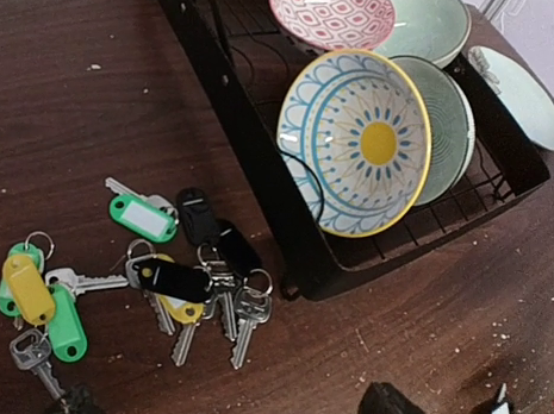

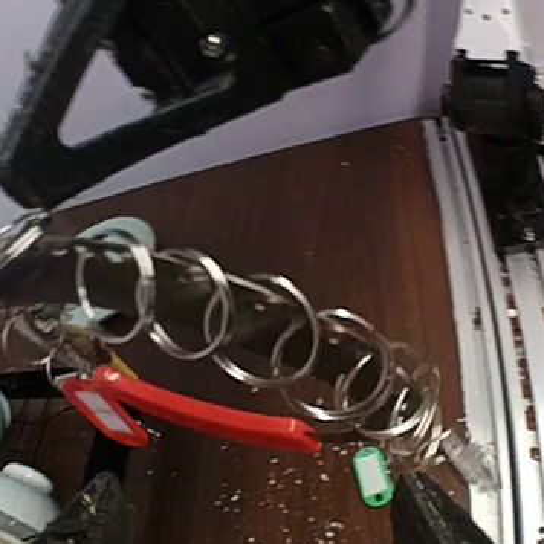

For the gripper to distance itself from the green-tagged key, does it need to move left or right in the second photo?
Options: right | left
left
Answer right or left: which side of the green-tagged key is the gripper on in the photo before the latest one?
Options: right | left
right
